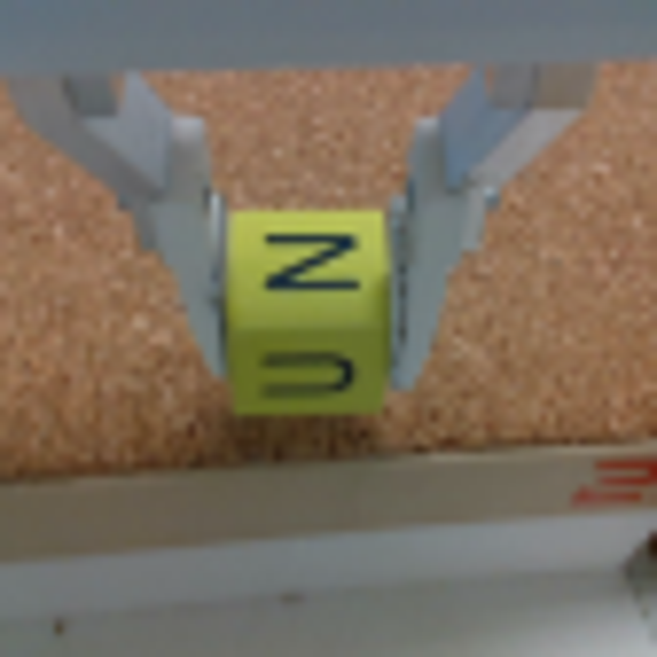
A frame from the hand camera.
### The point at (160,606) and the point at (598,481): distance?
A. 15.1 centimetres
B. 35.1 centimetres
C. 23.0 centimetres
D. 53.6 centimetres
A

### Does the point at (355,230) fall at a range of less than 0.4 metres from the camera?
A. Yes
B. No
A

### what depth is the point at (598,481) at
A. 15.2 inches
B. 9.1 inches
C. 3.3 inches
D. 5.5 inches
B

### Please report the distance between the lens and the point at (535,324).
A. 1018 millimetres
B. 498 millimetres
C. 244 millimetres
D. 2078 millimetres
C

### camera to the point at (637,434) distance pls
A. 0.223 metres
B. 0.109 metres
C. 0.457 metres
A

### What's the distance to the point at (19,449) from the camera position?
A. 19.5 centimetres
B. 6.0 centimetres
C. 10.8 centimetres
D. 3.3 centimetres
A

